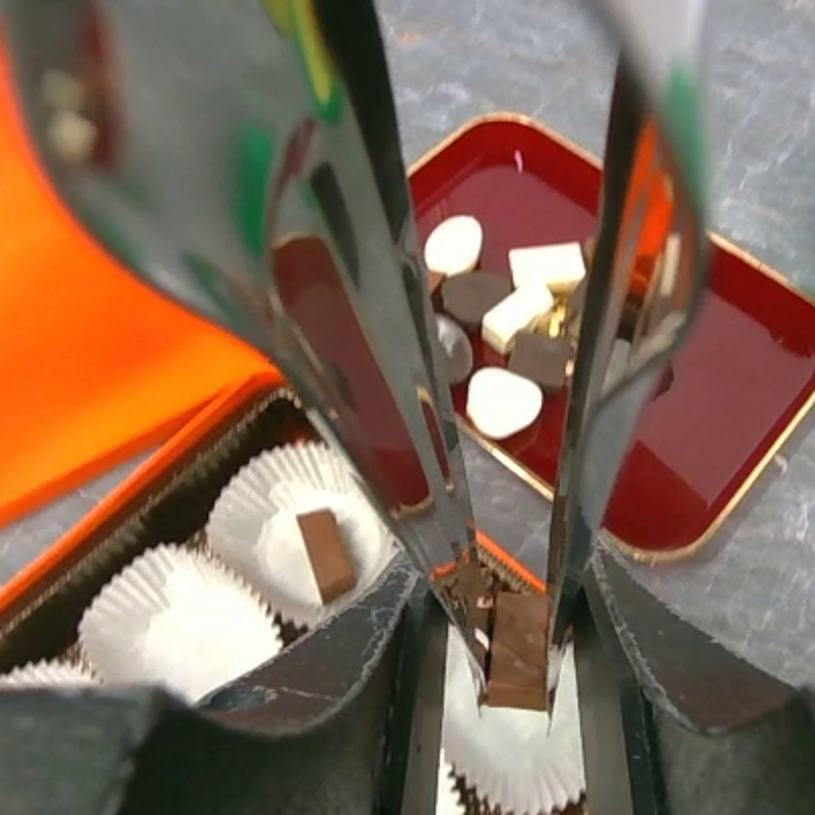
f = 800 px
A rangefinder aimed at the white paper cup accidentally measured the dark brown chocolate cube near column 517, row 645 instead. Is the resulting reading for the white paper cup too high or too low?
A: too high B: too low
B: too low
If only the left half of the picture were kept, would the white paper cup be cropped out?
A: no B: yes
B: yes
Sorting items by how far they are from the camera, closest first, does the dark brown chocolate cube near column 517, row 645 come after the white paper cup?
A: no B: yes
A: no
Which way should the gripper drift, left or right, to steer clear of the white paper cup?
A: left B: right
A: left
